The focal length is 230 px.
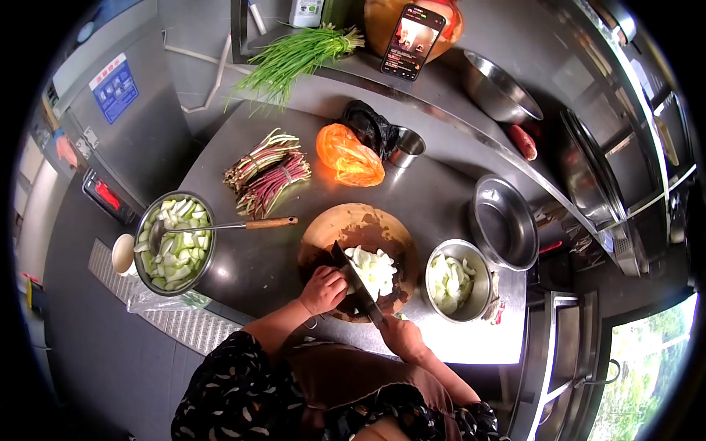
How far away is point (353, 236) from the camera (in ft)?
2.035

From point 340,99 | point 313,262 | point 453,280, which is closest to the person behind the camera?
point 313,262

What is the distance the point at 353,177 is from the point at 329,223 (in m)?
0.204

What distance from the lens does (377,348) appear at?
0.571m

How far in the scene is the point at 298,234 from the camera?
0.612 metres

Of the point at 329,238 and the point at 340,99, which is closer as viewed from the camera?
the point at 329,238

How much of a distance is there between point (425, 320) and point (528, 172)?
20.09 inches

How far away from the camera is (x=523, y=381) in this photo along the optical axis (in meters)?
0.842

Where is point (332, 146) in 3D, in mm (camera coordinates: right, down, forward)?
(-80, -268, 665)

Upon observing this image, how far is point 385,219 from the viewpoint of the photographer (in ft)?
2.156

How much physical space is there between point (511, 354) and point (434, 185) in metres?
0.784

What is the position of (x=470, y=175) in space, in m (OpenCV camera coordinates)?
(0.506, -0.261, 0.908)

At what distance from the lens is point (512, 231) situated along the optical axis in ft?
2.760

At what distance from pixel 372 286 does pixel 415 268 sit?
154 mm

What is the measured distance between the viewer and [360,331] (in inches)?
22.53

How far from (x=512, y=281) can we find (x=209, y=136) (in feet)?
5.065

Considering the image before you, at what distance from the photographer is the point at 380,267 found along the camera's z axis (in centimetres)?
58.7

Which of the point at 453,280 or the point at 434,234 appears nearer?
the point at 453,280

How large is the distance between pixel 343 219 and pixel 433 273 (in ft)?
1.020

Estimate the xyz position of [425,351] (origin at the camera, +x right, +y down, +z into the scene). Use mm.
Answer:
(132, 236, 390)

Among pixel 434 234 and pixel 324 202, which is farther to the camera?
pixel 434 234

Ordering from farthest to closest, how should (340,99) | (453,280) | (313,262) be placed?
1. (340,99)
2. (453,280)
3. (313,262)

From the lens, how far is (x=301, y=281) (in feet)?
1.777
